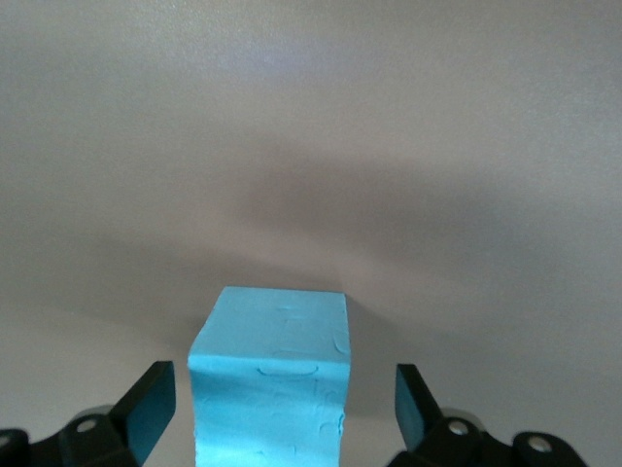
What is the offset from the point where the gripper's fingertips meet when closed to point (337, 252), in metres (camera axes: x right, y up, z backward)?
(0.023, 0.051, -0.021)

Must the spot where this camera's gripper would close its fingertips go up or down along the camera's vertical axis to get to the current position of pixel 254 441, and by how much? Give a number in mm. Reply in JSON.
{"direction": "down", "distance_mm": 22}

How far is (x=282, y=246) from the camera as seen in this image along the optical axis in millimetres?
185

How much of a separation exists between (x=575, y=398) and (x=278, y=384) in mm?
175

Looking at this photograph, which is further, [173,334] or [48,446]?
[173,334]

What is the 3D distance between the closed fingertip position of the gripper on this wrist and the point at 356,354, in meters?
0.05

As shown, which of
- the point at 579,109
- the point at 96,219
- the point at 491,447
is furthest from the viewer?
the point at 96,219

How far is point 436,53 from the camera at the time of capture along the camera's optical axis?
0.508ft

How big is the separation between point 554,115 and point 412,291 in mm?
101

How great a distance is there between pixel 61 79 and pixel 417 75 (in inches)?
6.09

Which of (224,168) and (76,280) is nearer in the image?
(224,168)

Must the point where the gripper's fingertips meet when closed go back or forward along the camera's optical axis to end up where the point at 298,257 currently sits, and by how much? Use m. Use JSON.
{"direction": "forward", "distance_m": 0.022}

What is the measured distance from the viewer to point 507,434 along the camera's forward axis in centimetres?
21.5

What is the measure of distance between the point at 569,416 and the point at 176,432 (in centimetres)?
22.7

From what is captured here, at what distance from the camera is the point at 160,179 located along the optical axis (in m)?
0.18

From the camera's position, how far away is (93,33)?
0.517 ft

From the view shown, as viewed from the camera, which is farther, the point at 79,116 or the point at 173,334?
the point at 173,334

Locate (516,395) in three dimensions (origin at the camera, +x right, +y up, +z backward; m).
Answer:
(0.113, -0.089, -0.206)

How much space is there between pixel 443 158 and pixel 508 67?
4.4cm

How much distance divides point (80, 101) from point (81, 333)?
12.1cm

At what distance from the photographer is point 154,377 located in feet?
0.44

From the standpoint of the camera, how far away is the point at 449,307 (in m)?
0.19

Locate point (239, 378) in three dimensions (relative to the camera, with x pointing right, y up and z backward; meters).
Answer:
(-0.027, -0.053, -0.139)

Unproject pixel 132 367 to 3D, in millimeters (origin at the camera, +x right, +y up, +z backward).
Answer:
(-102, -74, -210)

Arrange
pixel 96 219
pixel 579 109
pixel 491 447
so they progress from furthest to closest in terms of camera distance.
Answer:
pixel 96 219 → pixel 579 109 → pixel 491 447

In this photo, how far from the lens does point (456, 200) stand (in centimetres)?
17.4

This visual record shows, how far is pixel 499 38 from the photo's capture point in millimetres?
152
